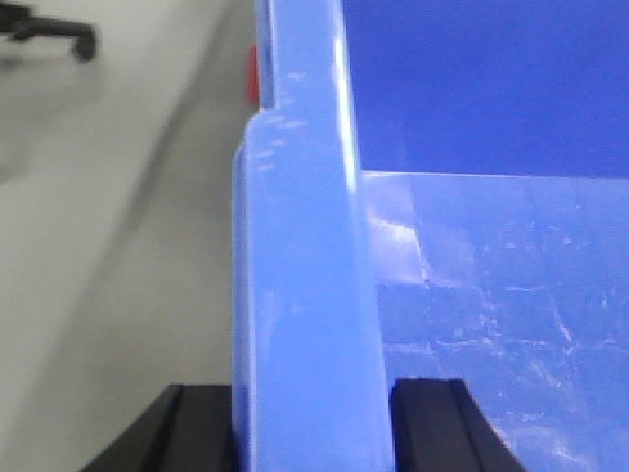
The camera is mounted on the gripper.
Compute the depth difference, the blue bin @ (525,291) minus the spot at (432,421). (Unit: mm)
207mm

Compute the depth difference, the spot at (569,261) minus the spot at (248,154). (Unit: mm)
190mm

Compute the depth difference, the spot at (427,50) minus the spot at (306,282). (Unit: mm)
146mm

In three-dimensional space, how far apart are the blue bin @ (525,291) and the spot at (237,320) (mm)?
220mm

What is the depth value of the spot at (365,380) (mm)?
100mm

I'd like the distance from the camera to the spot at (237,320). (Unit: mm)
116mm

